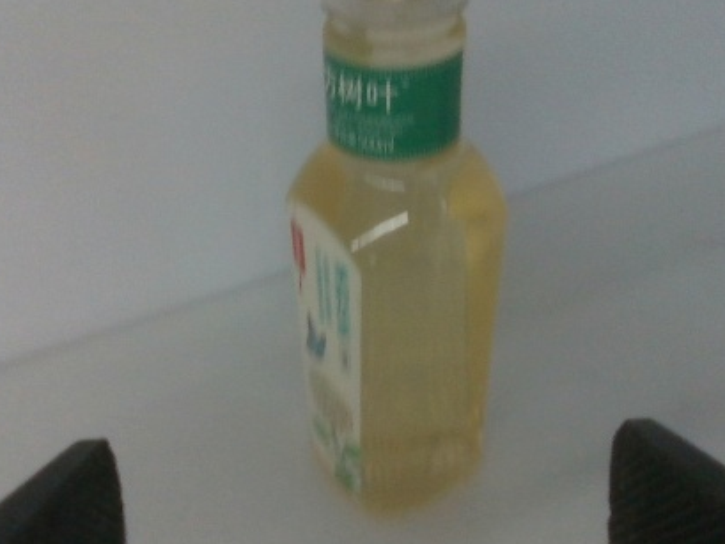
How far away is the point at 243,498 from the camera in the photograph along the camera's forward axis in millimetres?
319

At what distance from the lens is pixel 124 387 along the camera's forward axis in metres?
0.371

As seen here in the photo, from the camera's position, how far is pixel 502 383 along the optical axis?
36.9 cm

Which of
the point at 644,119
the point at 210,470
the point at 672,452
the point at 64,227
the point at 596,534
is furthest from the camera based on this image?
the point at 644,119

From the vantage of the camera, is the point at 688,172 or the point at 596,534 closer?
the point at 596,534

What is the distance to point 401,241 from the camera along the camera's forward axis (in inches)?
9.56

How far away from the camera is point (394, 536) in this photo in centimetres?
30.4

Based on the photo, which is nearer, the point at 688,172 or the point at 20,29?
the point at 20,29

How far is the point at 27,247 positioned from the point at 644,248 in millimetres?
319

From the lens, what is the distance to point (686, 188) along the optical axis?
498 mm

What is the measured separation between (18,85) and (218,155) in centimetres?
9.2

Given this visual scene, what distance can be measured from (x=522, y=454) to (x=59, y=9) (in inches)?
10.11

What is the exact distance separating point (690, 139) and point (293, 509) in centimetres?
37.5

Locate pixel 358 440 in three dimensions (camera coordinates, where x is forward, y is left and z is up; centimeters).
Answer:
(28.8, 0.1, -6.1)

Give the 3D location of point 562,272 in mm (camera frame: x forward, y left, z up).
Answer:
(434, -108, 0)

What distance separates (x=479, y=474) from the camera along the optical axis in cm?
32.8

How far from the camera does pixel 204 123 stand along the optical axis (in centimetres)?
36.5

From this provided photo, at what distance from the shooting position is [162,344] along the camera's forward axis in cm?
39.5

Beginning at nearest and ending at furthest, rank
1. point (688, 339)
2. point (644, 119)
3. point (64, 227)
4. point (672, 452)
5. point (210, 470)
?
point (672, 452), point (210, 470), point (64, 227), point (688, 339), point (644, 119)

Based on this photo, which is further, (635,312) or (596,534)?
(635,312)

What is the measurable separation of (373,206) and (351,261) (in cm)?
1.8

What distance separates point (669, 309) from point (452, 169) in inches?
8.35

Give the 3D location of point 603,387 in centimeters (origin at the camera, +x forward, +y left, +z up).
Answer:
(36.5, -10.9, -5.2)
